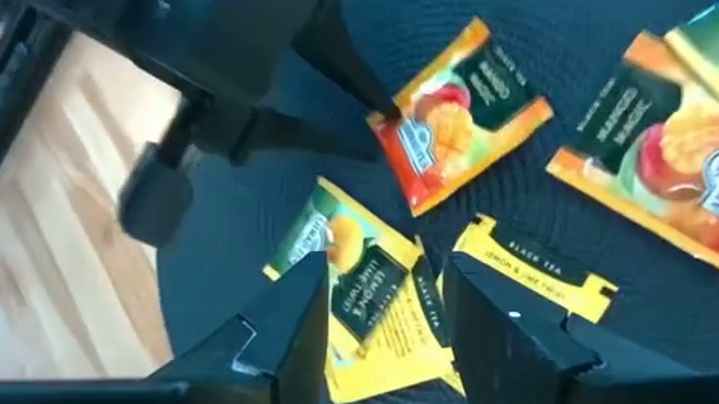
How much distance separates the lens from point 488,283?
0.089m

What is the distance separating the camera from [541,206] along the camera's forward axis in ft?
0.703

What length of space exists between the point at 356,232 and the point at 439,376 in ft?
0.263

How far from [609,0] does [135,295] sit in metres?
0.337

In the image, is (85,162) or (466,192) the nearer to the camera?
(466,192)

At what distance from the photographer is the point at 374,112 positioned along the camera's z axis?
26.0 centimetres

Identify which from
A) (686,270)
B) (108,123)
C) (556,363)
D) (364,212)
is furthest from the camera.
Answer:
(108,123)

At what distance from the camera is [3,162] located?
47.0 centimetres

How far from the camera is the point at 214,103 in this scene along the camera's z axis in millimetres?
201

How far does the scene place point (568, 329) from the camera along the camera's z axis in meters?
0.071

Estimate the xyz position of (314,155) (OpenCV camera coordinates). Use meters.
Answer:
(-0.026, -0.027, 0.278)

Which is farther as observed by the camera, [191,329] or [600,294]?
[191,329]

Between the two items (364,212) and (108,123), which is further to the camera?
(108,123)

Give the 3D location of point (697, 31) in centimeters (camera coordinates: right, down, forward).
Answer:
(13.1, -6.6, 19.0)

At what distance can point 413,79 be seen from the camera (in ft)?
0.822

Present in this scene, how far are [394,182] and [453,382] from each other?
0.323ft

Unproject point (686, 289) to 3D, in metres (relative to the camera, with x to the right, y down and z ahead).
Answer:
(0.122, 0.033, 0.185)

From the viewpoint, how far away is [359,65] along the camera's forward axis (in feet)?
0.767

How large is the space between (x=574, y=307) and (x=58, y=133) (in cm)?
42.9

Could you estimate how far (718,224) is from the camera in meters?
0.181

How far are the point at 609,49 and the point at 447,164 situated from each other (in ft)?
0.274

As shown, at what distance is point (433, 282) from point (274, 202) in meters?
0.108

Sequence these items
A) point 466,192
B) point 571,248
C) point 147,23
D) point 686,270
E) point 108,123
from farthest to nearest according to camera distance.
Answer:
1. point 108,123
2. point 466,192
3. point 571,248
4. point 686,270
5. point 147,23
